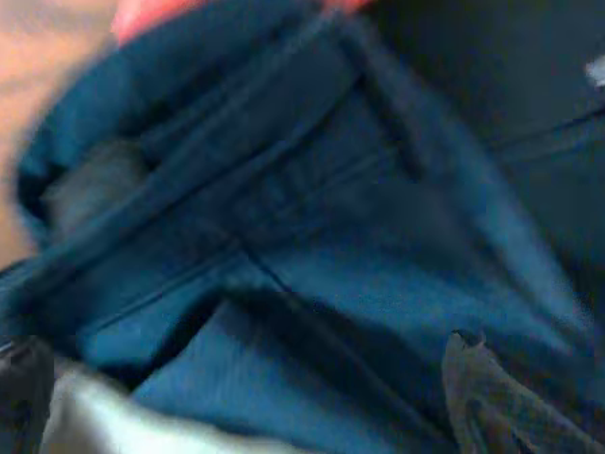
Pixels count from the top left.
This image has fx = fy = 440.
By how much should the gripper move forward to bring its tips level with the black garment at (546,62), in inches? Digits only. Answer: 3.6
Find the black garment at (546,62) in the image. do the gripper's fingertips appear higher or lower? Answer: lower
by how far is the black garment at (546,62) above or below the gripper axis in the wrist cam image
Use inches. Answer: up by 2.1
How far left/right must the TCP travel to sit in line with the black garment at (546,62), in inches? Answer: right by 4.2
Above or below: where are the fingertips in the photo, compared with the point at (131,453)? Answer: above
